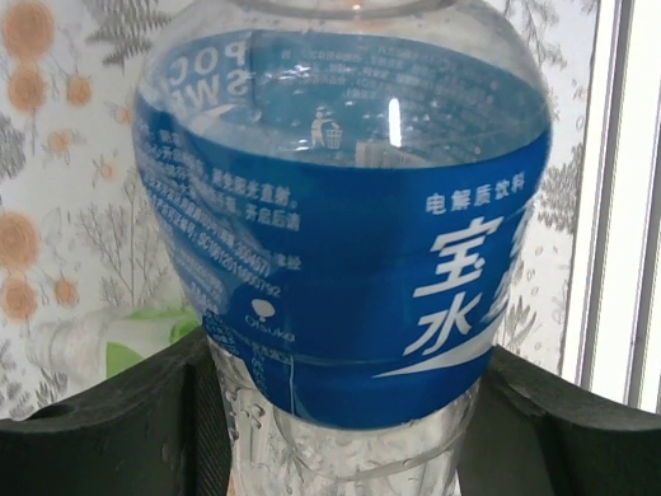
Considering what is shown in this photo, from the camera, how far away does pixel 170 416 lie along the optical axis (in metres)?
0.09

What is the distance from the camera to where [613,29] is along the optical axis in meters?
0.29

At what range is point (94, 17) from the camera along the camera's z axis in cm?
33.8

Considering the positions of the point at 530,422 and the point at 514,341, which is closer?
the point at 530,422

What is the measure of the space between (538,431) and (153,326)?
10.32 inches

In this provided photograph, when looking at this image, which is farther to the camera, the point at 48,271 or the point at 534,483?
the point at 48,271

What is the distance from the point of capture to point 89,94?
1.119 ft

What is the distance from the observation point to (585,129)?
0.976 feet

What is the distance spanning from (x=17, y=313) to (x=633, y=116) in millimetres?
430

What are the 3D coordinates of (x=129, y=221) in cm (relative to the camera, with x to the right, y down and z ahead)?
(-13.8, -1.8, 34.1)

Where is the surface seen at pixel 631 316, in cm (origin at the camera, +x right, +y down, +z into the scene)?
(18.4, 4.2, 30.0)

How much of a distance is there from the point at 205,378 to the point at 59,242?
296 millimetres

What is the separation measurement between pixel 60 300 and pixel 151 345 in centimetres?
11.4

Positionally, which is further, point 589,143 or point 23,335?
point 23,335

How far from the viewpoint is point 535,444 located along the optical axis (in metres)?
0.07

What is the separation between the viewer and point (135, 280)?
1.126 ft

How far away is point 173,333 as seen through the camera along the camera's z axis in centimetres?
28.6

